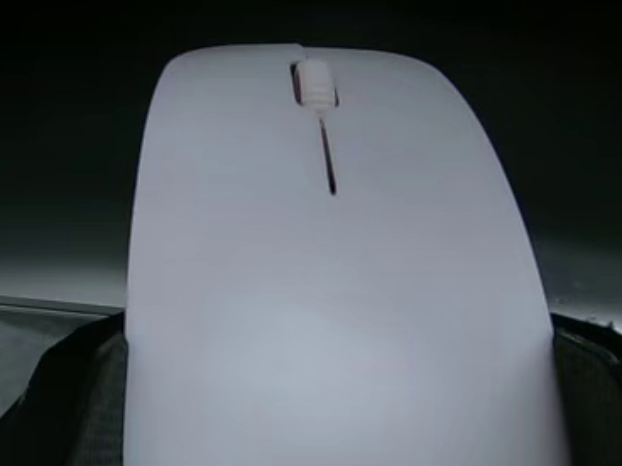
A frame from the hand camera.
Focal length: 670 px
How far away does the spot at (271, 404) sit from the point where this was shot, in millimeters? Use a full sentence. Answer: Looking through the camera, the spot at (271, 404) is about 75 mm away.
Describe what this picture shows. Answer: A white computer mouse fills most of the view, with dark gripper fingers at either side and a dark background behind it.
The spot at (611, 421) is how far from the camera, in millimeters? Tell me briefly. Answer: The depth of the spot at (611, 421) is 72 mm.
Camera distance of the mouse at pixel (340, 352), in millimeters? Use a full sentence. Answer: Seen from the camera, the mouse at pixel (340, 352) lies at a depth of 79 mm.
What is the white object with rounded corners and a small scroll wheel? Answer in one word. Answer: Mouse
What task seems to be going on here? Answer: Gripping a computer mouse
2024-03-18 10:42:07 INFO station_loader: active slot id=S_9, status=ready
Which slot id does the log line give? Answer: S_9
